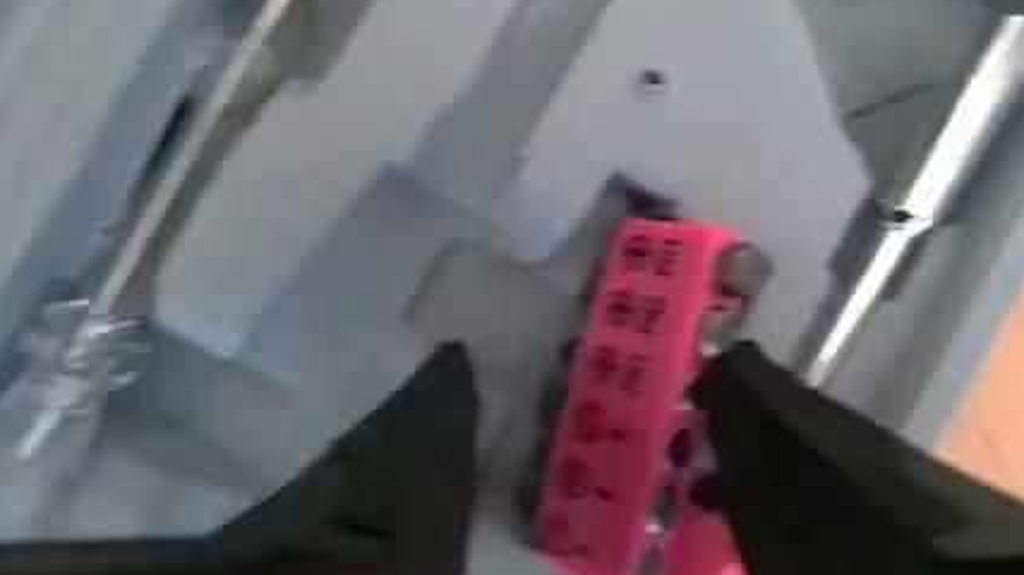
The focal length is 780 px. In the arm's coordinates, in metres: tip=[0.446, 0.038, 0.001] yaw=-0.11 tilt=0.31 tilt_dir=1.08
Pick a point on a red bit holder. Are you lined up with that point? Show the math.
Red bit holder: pixel (682, 276)
Going straight down, the gripper lands at: (604, 400)
Error right in the image ≈ 0.010 m
Error up in the image ≈ 0.018 m
Image right, in the arm's axes = (cos(yaw), sin(yaw)) = (cos(-0.11), sin(-0.11)) = (0.994, -0.110)
Image up, in the arm's axes = (-sin(yaw), cos(yaw)) = (0.110, 0.994)
Move = error right × image right + error up × image up = 0.010 × (0.994, -0.110) + 0.018 × (0.110, 0.994) = (0.012, 0.017) m
New position = tip + move = (0.446, 0.038) + (0.012, 0.017) = (0.458, 0.055) m
Distance to move = √(0.012² + 0.017²) = 0.021 m
Lined up (within 0.02 m)? 0.021 ≥ 0.02, so no
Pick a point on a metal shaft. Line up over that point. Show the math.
Metal shaft: pixel (917, 202)
Going straight down, the gripper lands at: (604, 400)
Error right in the image ≈ 0.054 m
Error up in the image ≈ 0.028 m
Image right, in the arm's axes = (cos(yaw), sin(yaw)) = (cos(-0.11), sin(-0.11)) = (0.994, -0.110)
Image up, in the arm's axes = (-sin(yaw), cos(yaw)) = (0.110, 0.994)
Move = error right × image right + error up × image up = 0.054 × (0.994, -0.110) + 0.028 × (0.110, 0.994) = (0.057, 0.022) m
New position = tip + move = (0.446, 0.038) + (0.057, 0.022) = (0.503, 0.060) m
Distance to move = √(0.057² + 0.022²) = 0.061 m
Lined up already (within 0.02 m)? 0.061 ≥ 0.02, so no
